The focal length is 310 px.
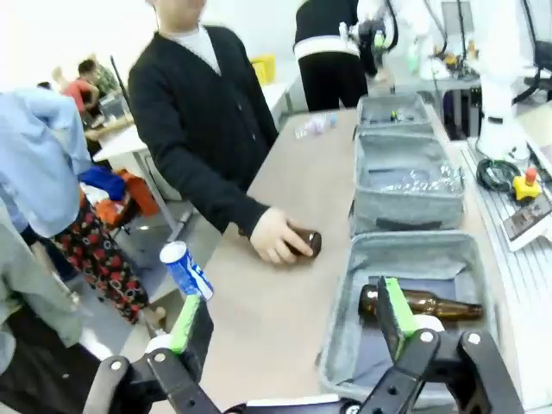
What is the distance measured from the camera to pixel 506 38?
61.9 centimetres

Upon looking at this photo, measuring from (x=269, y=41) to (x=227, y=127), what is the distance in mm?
2877

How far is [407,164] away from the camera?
0.76 meters

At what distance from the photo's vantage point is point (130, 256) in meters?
2.08

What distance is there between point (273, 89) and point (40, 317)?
1.77 m

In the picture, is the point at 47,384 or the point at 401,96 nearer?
the point at 47,384

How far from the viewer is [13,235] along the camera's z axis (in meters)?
0.38

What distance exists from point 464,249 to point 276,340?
35.3 centimetres

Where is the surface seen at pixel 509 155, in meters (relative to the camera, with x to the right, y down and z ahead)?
(0.791, -0.193, 0.849)

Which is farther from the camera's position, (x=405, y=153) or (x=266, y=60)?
(x=266, y=60)

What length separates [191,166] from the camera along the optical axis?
0.69 m

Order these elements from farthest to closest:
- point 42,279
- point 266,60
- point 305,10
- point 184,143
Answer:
1. point 266,60
2. point 305,10
3. point 184,143
4. point 42,279

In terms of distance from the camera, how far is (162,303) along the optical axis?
5.884 feet

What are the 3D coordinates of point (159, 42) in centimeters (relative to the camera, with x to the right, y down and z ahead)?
(-32.0, -45.9, 72.0)

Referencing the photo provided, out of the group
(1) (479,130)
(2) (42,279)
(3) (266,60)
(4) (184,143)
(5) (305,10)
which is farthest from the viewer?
(3) (266,60)

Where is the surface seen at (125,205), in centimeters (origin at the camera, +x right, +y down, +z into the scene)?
(-103.8, -4.4, 196.8)

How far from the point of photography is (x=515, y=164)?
82.8 cm

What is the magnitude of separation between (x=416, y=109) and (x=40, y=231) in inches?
62.22

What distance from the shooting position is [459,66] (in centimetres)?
176.2

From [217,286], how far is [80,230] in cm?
96.4

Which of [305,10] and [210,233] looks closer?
[305,10]

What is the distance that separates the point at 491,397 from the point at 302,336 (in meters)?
0.45

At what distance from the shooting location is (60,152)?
103.9 cm
